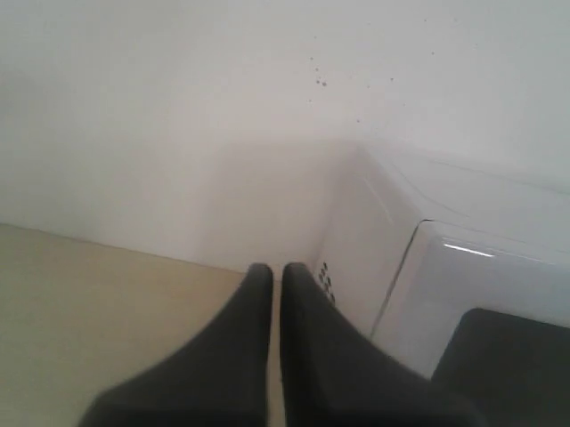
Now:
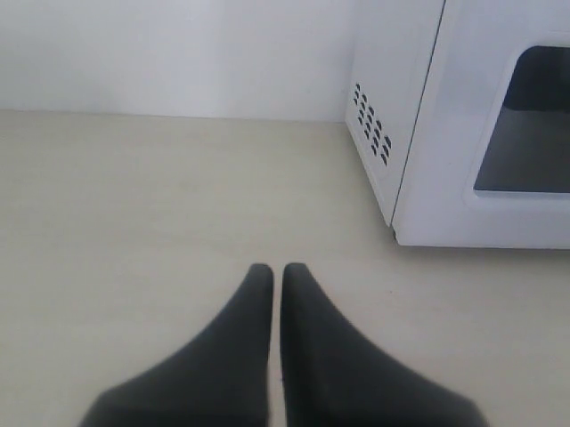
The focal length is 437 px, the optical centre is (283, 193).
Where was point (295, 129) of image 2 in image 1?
hidden
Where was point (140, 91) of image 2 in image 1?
[123, 226]
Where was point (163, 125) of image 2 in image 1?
[137, 261]
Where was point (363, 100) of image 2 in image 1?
[330, 281]
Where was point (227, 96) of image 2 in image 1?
[205, 245]
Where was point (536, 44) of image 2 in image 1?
[479, 307]
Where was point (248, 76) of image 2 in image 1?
[229, 231]
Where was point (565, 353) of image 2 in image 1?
out of view
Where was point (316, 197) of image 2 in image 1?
hidden
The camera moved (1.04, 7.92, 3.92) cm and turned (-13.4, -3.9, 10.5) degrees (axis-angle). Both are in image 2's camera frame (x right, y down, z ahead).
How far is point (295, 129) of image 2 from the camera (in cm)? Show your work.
Same point in image 1: hidden, so can't triangulate
Depth ≈ 65.5 cm
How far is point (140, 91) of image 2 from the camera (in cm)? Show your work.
Same point in image 1: (123, 226)
Lens distortion: small
With the camera's turn undone = (123, 226) rotated by (13.4, 3.9, -10.5) degrees = (155, 150)
Parallax in y = 150 - 91 = 59 px
Pixels from centre = 150 - 193 = -43 px
Depth = (focal length * move down - pixels from centre * move ahead) / parallax = (437 * 7.92 - (-43) * 3.92) / 59 = (3461.04 - (-168.56)) / 59 = 3629.6 / 59 = 61.5 cm
